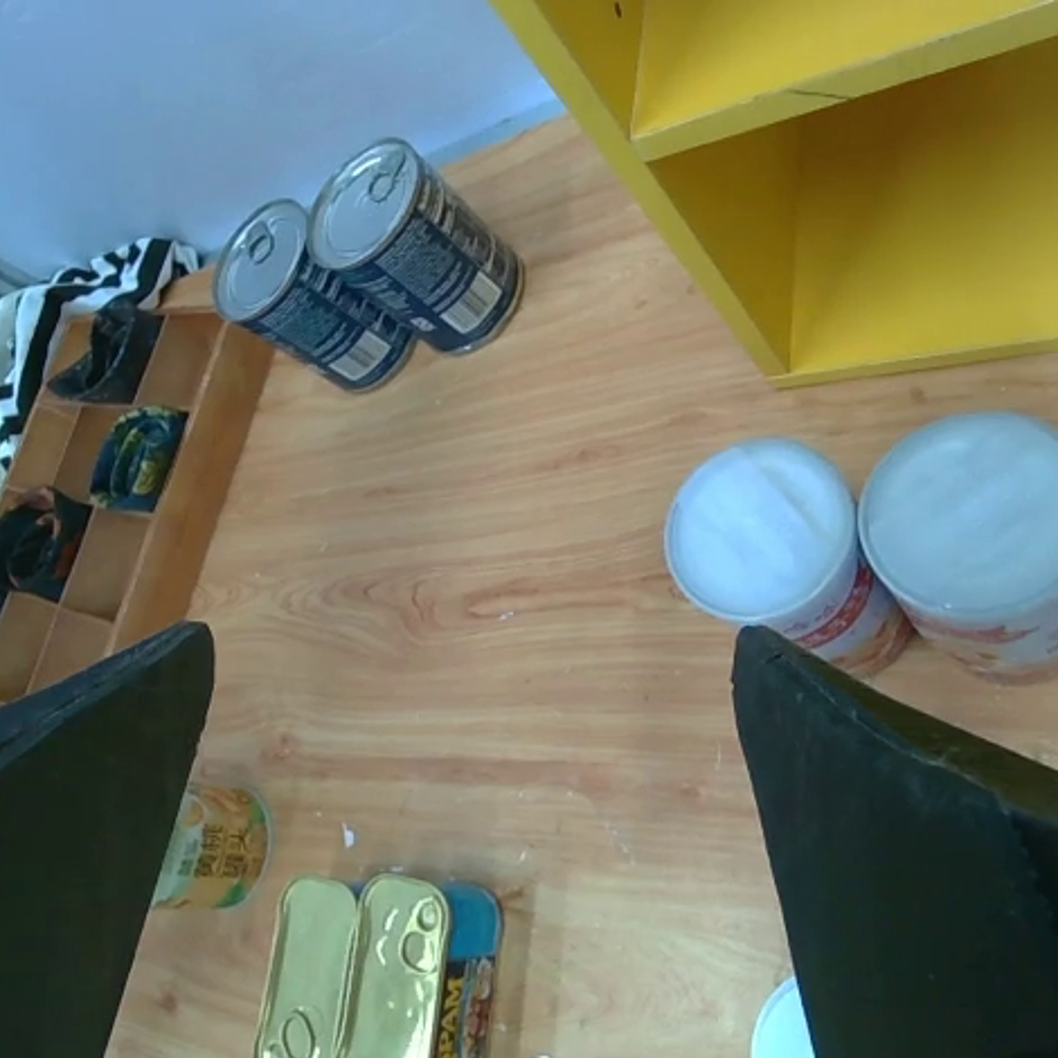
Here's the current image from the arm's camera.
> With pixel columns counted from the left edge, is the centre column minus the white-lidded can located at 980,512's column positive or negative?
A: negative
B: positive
A: negative
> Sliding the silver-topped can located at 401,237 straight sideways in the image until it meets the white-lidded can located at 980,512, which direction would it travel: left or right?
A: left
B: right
B: right
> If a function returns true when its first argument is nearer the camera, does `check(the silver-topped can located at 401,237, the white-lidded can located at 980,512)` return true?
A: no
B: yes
A: no
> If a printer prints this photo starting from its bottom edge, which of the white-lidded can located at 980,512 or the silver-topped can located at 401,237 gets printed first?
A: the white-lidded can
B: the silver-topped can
A: the white-lidded can
